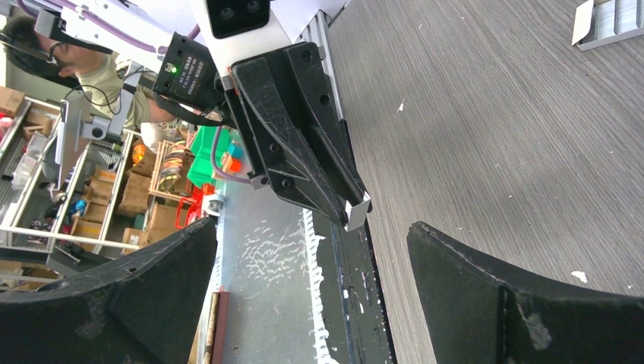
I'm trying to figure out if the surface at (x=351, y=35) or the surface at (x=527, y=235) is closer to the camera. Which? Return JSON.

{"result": "surface at (x=527, y=235)"}

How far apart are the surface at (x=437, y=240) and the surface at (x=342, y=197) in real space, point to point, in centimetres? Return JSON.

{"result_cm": 10.3}

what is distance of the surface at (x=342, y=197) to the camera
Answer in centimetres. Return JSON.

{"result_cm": 21.2}

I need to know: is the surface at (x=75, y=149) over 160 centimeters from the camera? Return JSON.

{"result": false}

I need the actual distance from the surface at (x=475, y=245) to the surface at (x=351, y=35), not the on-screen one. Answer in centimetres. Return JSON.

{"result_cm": 45.2}

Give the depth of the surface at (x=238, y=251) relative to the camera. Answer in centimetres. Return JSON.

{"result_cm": 73.0}

